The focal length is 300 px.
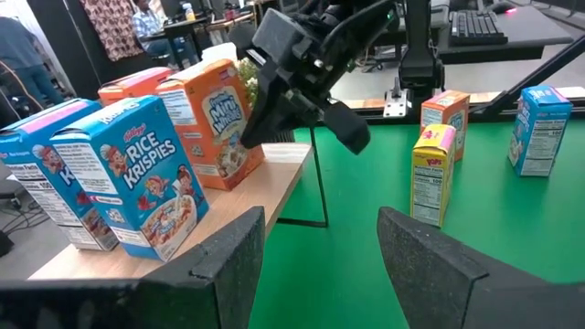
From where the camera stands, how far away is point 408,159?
0.568 m

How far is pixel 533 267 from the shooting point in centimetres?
33.8

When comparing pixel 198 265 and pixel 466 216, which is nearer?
pixel 198 265

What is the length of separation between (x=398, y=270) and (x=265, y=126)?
0.786ft

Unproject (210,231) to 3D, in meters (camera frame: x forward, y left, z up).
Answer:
(0.267, 0.076, -0.058)

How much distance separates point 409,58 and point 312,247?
0.435m

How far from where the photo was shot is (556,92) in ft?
1.387

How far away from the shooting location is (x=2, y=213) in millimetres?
2446

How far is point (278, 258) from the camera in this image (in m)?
0.423

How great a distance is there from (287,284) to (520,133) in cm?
42.9

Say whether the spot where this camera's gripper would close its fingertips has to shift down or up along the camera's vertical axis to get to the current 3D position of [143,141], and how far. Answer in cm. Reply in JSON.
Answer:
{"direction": "up", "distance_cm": 3.9}

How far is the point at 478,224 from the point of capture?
40.5 centimetres

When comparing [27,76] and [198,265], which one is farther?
[27,76]

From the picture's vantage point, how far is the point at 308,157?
36.3 centimetres

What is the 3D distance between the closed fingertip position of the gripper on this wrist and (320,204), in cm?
39.8

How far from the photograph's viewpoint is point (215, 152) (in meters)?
0.296

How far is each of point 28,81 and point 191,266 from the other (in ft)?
15.407

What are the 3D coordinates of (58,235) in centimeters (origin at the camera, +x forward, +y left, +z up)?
(203.3, 163.9, -47.1)

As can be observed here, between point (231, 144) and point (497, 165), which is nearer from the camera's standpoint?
point (231, 144)

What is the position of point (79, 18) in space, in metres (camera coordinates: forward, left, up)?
(4.164, 3.058, 2.114)

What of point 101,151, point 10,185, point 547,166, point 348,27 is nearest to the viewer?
point 101,151

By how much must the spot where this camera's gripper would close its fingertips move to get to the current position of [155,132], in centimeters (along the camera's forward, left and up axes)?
(12.7, 12.2, 4.7)

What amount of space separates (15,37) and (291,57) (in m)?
4.678

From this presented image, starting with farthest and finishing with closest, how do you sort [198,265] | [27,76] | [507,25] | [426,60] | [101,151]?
1. [27,76]
2. [507,25]
3. [426,60]
4. [101,151]
5. [198,265]

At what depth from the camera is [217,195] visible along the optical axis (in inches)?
12.34

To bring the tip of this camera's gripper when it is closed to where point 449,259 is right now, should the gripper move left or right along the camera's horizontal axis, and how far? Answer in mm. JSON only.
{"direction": "right", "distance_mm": 25}

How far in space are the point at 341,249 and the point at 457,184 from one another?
0.230m
